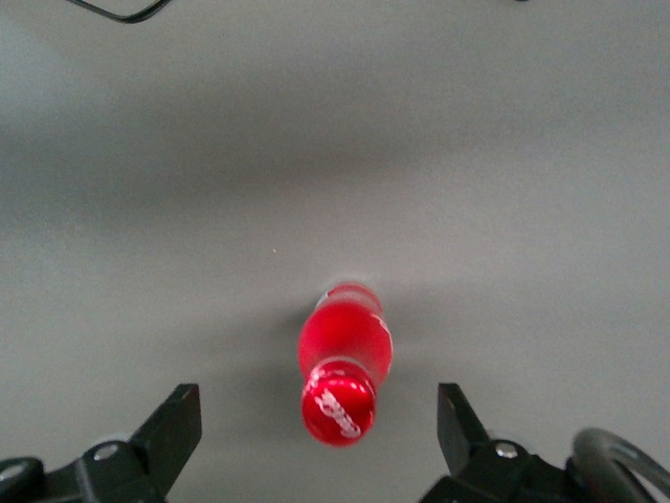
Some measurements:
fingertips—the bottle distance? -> 2.0 cm
